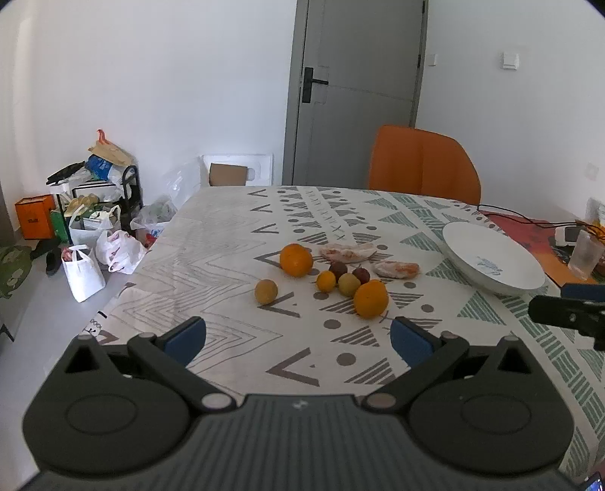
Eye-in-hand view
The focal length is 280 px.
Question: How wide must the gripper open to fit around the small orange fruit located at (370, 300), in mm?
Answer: 38

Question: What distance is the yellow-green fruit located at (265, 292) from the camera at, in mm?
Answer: 295

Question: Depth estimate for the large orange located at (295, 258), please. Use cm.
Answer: 33.4

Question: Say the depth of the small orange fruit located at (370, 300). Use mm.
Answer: 284

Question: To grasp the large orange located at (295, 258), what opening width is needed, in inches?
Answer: 1.7

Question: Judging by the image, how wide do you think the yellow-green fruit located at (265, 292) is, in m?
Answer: 0.025

